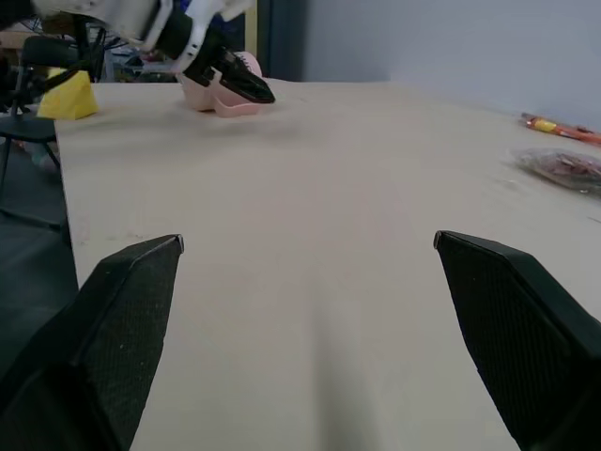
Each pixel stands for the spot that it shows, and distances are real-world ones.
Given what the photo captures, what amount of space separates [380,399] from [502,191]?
295 mm

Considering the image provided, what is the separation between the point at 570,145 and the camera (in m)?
0.571

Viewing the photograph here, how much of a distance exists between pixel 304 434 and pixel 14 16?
412 mm

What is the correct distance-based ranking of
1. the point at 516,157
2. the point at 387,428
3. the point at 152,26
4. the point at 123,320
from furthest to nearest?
the point at 516,157, the point at 152,26, the point at 387,428, the point at 123,320

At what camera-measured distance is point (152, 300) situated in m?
0.079

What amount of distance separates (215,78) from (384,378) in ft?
1.418

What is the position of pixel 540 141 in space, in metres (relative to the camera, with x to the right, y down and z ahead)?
(0.392, -0.131, 0.574)

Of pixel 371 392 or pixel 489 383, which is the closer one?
pixel 489 383

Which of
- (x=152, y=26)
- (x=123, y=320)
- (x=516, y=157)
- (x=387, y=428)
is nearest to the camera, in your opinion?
(x=123, y=320)

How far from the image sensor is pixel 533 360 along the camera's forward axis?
0.204 ft

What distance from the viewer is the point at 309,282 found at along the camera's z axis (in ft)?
0.715

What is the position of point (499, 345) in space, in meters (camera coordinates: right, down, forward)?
(0.041, 0.024, 0.072)

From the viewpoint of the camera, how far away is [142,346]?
0.236 feet

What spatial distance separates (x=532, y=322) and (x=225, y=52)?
429mm

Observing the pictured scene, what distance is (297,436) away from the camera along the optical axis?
0.446 ft

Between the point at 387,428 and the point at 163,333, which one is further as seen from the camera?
the point at 387,428

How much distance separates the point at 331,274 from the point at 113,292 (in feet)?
0.561

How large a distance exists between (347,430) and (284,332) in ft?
0.186

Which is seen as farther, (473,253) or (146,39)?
(146,39)

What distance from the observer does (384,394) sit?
0.505 ft

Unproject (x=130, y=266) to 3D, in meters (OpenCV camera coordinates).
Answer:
(-0.033, 0.008, 0.072)

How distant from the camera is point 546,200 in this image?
35.1 cm

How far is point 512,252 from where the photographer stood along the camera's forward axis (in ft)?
0.245
